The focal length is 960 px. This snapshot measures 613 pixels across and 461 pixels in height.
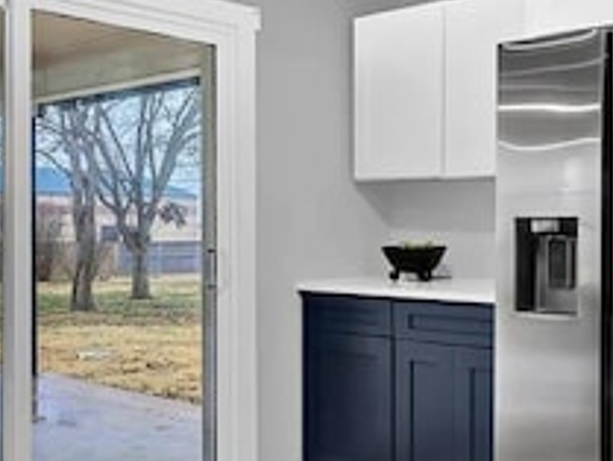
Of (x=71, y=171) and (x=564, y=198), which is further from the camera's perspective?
(x=71, y=171)

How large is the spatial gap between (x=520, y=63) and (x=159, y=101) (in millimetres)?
1542

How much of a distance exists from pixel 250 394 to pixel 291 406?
0.96ft

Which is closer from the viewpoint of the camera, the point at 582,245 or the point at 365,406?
the point at 582,245

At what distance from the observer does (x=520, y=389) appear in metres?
3.26

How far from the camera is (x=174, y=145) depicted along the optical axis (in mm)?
4119

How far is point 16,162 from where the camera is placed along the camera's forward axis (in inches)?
138

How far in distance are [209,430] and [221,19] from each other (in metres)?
1.73

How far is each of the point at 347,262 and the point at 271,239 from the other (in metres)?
0.48

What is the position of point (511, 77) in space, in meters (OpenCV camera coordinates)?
(0.71, -0.52, 3.32)

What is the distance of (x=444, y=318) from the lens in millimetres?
3823

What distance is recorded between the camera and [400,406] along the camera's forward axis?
401cm

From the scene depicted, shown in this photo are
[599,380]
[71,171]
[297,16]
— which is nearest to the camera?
[599,380]

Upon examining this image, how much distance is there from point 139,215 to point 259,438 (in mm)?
1119

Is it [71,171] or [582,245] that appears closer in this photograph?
[582,245]

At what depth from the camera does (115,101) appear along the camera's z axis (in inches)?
155

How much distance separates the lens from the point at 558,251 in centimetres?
335

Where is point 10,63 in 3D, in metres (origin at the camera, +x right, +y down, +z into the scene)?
(-1.01, -0.57, 3.53)

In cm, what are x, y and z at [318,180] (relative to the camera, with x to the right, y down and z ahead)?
(7, -22, 454)

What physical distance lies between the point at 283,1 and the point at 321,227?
1.02 m

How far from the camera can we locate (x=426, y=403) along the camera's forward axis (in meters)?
3.90

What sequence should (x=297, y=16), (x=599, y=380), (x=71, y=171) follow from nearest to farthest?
1. (x=599, y=380)
2. (x=71, y=171)
3. (x=297, y=16)

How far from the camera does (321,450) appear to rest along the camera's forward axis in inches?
172
